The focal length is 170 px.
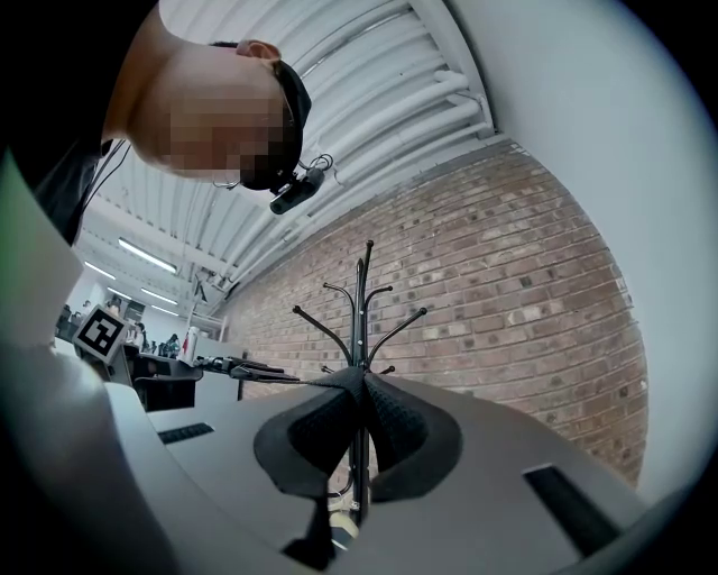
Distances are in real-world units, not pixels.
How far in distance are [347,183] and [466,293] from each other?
1.030 metres

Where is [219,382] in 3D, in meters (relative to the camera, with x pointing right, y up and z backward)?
(-1.350, -0.882, -1.197)

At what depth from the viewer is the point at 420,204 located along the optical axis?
2.918ft

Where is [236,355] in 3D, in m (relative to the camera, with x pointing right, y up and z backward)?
(-1.292, -0.679, -1.437)

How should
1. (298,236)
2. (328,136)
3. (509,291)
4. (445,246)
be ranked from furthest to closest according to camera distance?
(298,236), (328,136), (445,246), (509,291)

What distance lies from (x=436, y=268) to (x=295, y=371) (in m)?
1.020

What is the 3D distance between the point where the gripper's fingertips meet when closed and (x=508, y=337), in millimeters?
611

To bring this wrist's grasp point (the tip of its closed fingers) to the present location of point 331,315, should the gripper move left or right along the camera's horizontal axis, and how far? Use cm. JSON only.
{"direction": "left", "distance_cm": 17.4}

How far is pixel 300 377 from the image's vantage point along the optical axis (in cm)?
94.8

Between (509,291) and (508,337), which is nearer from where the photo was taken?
(508,337)

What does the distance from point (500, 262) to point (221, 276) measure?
10.395 feet

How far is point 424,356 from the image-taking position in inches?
23.59

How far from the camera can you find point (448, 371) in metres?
0.529

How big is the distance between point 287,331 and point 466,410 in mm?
1323

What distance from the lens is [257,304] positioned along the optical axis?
178.9 centimetres

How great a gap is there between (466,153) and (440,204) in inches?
19.54

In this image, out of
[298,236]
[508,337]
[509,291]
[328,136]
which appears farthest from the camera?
[298,236]

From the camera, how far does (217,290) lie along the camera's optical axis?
2698mm

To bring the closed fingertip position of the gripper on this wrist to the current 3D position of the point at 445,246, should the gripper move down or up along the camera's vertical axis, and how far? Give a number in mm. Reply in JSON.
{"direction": "up", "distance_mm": 246}

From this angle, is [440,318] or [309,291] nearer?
[440,318]

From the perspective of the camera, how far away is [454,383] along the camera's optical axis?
499 millimetres

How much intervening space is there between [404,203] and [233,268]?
2.343 m

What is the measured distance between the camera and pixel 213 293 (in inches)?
111.68

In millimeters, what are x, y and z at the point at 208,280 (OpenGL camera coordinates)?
(-3083, 180, -2700)

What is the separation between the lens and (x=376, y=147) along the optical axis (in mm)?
852

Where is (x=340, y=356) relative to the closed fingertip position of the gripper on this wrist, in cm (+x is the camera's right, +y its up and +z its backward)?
(-10.4, -29.3, -72.5)

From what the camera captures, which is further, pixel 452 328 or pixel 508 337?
pixel 452 328
